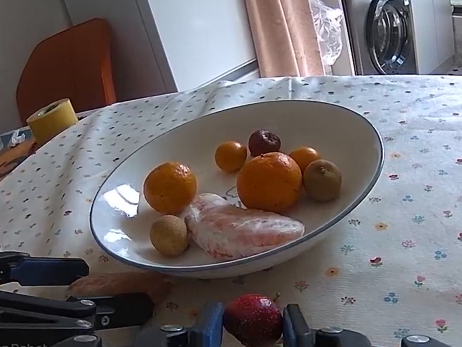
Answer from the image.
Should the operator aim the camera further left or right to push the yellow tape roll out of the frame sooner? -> right
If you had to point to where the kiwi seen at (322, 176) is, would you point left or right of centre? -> right
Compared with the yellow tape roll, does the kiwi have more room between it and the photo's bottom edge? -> no
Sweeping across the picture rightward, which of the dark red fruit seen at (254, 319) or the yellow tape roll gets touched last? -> the dark red fruit
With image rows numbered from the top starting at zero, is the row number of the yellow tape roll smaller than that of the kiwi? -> yes
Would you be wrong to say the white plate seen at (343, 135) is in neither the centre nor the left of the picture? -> no
